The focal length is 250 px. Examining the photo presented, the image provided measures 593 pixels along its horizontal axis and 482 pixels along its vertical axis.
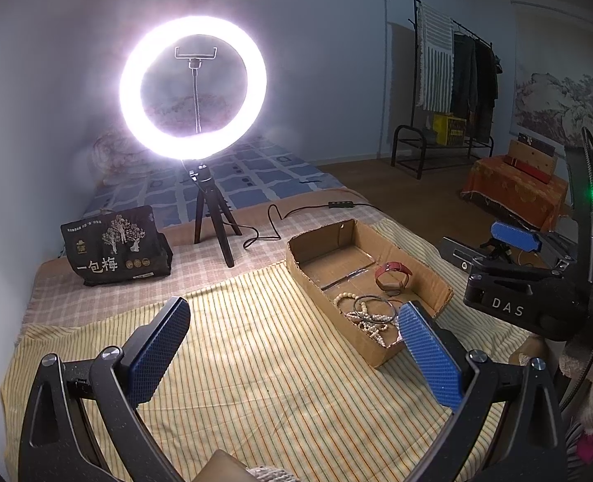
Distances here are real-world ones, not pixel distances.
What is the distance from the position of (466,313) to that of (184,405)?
0.469 m

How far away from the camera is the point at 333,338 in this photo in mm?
356

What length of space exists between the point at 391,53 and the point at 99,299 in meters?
2.487

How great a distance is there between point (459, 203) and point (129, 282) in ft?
5.920

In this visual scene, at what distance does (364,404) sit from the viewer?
26.4 centimetres

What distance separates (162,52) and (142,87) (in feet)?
0.220

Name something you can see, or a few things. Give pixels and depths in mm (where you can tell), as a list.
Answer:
- pearl strands (367, 319)
- cardboard box (434, 281): 371 mm

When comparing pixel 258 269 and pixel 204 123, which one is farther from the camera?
pixel 258 269

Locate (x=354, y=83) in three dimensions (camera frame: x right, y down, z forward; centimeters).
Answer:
(47.0, -125.2, 171.7)

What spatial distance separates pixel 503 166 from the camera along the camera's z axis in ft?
4.215

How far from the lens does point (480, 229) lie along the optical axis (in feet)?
3.925

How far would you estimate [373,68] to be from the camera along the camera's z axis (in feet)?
5.562

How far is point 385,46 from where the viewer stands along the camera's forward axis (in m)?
1.601

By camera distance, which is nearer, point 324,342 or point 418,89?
point 324,342

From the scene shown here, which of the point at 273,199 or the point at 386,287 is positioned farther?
the point at 273,199

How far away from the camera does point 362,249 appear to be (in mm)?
512

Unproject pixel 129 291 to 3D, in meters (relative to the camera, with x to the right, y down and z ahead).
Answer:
(-0.328, 0.104, 0.416)

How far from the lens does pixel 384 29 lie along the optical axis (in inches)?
59.08
